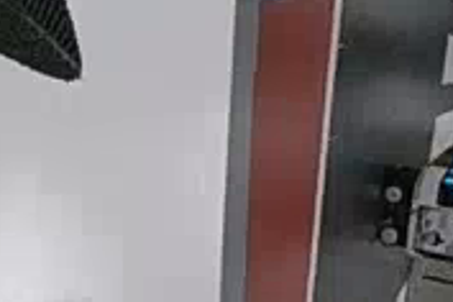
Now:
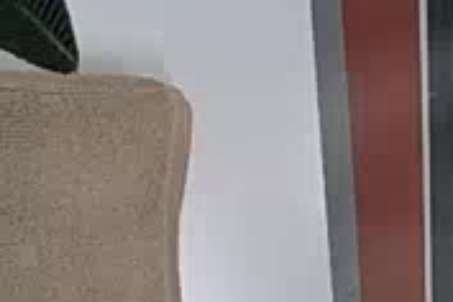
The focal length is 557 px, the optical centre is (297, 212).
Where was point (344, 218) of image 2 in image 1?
[234, 250]
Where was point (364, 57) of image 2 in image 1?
[273, 95]
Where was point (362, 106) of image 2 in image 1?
[265, 141]
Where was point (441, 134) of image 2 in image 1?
[336, 175]
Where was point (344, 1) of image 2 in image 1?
[260, 38]
